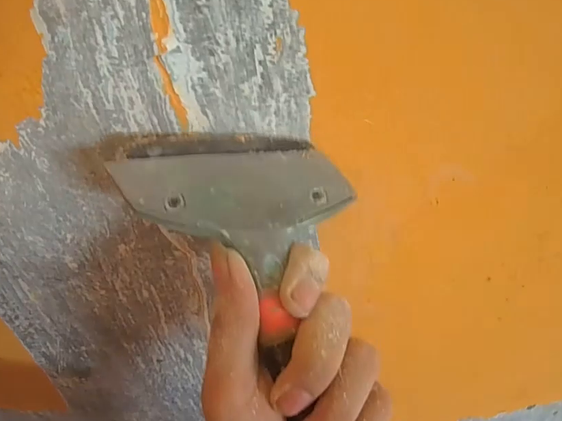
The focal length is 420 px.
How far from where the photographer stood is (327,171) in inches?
7.50

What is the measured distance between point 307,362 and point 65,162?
5.90 inches

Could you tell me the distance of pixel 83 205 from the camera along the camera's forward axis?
207mm

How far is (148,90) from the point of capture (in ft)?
0.574

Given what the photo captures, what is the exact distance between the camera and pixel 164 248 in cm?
22.7

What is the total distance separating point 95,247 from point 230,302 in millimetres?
110

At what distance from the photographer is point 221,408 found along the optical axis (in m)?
0.145

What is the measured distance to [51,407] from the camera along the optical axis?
1.116ft

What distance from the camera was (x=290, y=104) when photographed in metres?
0.185

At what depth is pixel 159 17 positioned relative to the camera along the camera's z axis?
0.156 meters

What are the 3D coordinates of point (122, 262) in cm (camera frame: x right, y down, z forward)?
(-9.2, 2.9, 23.1)

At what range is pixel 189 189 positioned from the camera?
169 mm

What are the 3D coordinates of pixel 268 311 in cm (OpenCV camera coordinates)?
(-0.5, 4.0, 16.2)

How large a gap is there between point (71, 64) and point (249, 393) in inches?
6.28

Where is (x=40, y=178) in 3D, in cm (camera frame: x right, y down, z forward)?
(-12.5, -2.1, 19.5)
